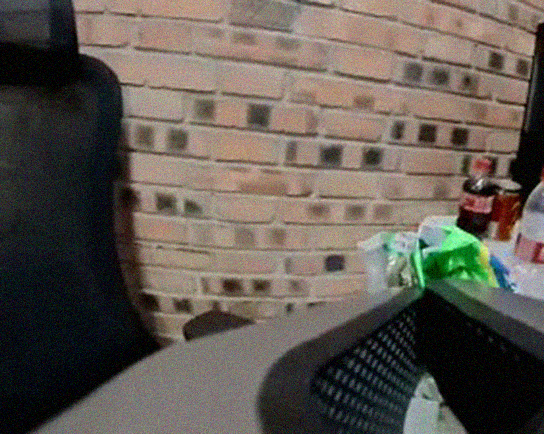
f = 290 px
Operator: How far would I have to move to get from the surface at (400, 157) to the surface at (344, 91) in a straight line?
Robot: 17.1 centimeters
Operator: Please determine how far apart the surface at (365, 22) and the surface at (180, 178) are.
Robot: 44.4 centimeters
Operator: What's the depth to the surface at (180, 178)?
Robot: 58.9 centimeters
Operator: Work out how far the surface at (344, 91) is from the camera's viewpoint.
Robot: 48.3 centimeters
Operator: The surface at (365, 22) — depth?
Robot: 42.4 centimeters
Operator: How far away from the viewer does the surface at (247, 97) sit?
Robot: 51.1 centimeters
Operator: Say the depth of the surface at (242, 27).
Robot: 46.1 centimeters
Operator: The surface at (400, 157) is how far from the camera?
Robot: 52.3 centimeters
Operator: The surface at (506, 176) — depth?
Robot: 51.3 centimeters
